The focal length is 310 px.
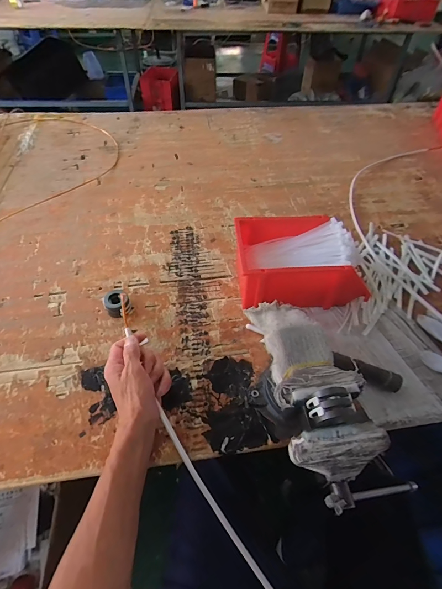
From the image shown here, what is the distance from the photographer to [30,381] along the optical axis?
49.6 centimetres

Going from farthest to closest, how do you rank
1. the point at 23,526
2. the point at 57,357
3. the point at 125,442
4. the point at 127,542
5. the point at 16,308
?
1. the point at 23,526
2. the point at 16,308
3. the point at 57,357
4. the point at 125,442
5. the point at 127,542

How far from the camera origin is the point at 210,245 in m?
0.726

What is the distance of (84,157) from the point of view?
97.8 cm

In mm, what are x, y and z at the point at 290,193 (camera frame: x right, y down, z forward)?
(200, -290, 896)

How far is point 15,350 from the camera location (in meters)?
0.531

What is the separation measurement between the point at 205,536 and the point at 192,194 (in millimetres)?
746

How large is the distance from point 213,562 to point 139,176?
89.3 cm

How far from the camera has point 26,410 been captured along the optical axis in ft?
1.537

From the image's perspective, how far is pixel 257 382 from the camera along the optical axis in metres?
0.511

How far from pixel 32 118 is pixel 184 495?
1.294 metres

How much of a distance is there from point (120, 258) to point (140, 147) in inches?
20.85

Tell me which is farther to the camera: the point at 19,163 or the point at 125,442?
the point at 19,163

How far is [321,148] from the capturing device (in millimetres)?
1120

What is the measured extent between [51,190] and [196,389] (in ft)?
2.269

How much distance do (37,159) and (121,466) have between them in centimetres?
95.2

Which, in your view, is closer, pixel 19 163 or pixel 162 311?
pixel 162 311

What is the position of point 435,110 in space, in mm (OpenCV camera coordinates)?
(1080, -927, 1580)

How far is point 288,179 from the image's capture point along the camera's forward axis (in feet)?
3.111

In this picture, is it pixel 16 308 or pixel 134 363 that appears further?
pixel 16 308

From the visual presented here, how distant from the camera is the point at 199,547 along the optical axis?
0.478m

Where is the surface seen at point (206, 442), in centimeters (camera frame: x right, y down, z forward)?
(-2.1, 21.3, 45.2)

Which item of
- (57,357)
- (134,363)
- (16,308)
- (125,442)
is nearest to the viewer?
(125,442)
